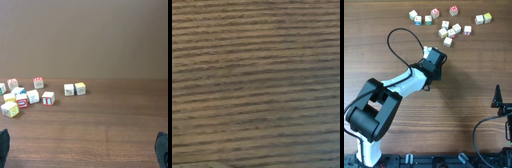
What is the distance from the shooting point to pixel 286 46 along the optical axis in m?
0.114

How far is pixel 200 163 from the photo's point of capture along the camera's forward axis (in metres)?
0.095

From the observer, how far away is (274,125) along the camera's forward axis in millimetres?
109

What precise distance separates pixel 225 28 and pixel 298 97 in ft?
0.106

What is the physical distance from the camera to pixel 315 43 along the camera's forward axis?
117 mm

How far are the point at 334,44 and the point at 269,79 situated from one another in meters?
0.026

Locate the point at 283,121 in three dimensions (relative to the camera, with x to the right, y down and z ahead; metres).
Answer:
(0.008, 0.012, 0.110)

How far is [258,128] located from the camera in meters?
0.107

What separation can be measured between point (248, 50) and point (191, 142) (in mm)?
35

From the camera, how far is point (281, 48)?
0.373 ft

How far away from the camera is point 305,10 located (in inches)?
4.67

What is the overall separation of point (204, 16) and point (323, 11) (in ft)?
0.132

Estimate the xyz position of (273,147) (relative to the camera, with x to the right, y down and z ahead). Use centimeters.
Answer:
(0.5, 2.0, 10.7)

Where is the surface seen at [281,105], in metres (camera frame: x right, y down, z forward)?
(0.008, 0.007, 0.111)

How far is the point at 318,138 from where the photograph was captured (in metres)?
0.112

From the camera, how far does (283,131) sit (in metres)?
0.109
